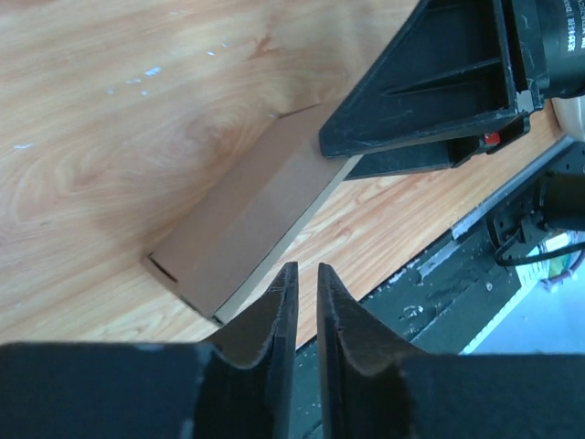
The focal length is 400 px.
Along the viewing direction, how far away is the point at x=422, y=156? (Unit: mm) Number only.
235
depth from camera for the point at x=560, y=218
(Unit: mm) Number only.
401
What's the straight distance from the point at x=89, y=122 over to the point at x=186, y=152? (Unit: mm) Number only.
54
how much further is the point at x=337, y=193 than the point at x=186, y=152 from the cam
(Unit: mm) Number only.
56
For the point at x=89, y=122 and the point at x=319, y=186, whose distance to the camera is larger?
point at x=89, y=122
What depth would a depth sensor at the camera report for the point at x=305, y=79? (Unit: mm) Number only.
281
